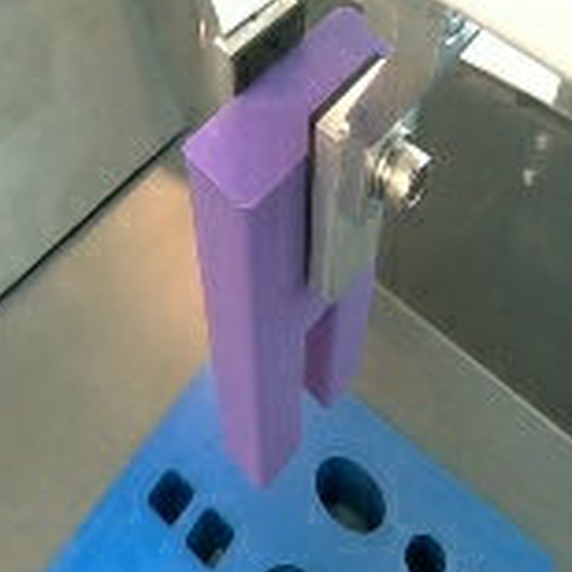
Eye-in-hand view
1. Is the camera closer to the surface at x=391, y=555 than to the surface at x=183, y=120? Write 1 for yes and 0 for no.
1
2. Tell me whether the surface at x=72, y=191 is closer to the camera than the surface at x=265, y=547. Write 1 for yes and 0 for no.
0
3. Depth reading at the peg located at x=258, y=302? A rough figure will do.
14 cm
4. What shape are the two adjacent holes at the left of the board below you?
Square, with rounded corners
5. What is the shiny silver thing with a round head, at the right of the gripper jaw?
A bolt
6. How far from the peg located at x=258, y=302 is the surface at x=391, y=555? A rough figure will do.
23 cm
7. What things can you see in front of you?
Gripper jaws, a purple two-pronged block, a blue board with holes
